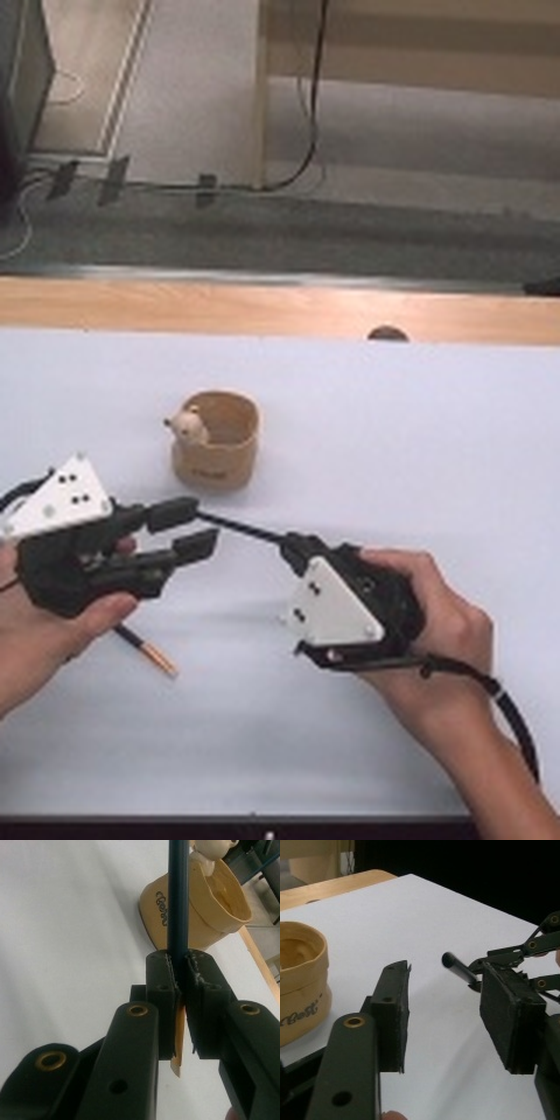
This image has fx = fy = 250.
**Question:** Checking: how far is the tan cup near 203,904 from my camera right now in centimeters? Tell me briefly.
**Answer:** 19.4 centimeters.

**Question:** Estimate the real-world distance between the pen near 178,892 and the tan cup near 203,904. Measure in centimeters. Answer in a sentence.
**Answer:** I'd say 9.8 centimeters.

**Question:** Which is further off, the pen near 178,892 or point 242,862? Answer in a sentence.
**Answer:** Point 242,862 is deeper.

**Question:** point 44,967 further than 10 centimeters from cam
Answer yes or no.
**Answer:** yes

